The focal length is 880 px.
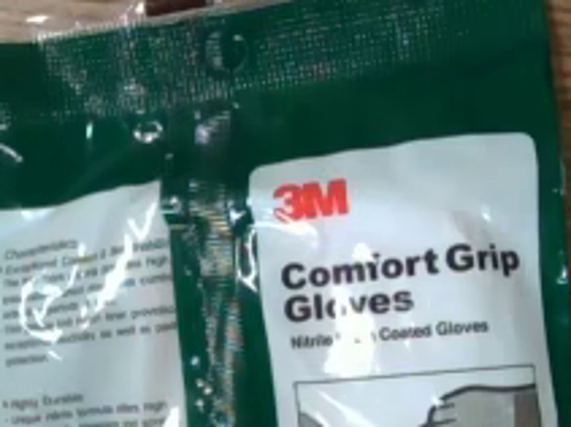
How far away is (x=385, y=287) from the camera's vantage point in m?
0.181

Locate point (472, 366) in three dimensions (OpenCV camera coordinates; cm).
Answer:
(3.8, 3.1, 17.5)

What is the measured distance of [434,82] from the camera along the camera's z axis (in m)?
0.190

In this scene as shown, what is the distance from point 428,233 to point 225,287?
0.045m

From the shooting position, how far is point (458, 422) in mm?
173

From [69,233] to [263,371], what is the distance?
0.187 ft

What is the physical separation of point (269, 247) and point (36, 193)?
0.060 m

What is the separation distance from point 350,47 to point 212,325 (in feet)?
0.222

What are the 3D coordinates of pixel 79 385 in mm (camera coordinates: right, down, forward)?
(-47, 39, 198)

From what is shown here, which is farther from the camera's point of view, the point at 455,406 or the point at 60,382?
the point at 60,382

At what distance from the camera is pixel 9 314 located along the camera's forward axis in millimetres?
206

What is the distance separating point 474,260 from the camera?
7.04 inches

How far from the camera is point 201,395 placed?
18.9cm

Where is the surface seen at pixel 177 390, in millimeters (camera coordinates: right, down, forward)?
(-24, 39, 191)

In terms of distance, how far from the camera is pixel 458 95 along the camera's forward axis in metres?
0.188

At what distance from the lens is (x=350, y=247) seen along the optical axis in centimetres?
18.4

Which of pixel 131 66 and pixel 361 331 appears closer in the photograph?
pixel 361 331

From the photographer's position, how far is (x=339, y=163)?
0.188 meters

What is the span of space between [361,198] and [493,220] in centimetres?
2.8

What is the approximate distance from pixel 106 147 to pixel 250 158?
0.115ft
